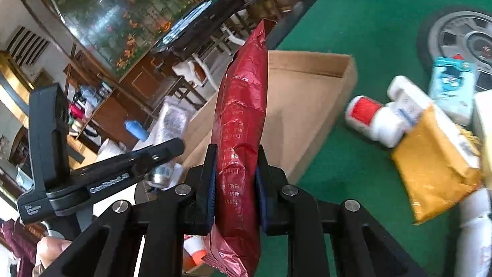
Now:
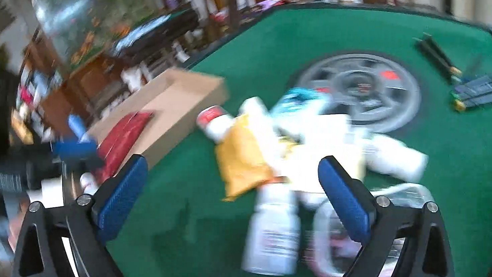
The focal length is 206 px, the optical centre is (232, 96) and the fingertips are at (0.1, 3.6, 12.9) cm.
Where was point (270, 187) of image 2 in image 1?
[477, 195]
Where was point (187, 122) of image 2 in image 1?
[330, 123]
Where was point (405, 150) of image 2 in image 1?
out of view
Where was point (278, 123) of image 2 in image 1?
[444, 107]
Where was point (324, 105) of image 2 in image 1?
[474, 78]
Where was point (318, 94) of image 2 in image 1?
[466, 64]
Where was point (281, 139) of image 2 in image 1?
[458, 129]
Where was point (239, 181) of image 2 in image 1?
[434, 197]
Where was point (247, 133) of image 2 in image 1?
[438, 130]
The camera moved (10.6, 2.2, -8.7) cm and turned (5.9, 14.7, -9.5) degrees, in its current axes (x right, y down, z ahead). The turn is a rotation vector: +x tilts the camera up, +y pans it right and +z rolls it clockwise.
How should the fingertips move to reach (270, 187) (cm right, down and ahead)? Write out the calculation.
In image 1: (477, 195)
Lens distortion: too large to triangulate
Depth by eye ≈ 16.7 cm
Right of the camera ≈ 3.3 cm
Down from the camera ≈ 8.0 cm
From the fingertips = (right, down, depth) − fingertips = (3.3, 8.0, 16.7) − (0.1, 3.6, 12.9) = (3.2, 4.4, 3.8) cm
If I closed now, would that point be between the fingertips? no
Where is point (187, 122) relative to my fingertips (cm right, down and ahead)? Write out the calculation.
In image 1: (330, 123)
Lens distortion: too large to triangulate
Depth by eye ≈ 29.3 cm
Right of the camera ≈ -6.7 cm
Down from the camera ≈ 3.8 cm
From the fingertips = (right, down, depth) − fingertips = (-6.7, 3.8, 29.3) − (0.1, 3.6, 12.9) = (-6.8, 0.2, 16.4) cm
If I closed now, would that point be between the fingertips? no
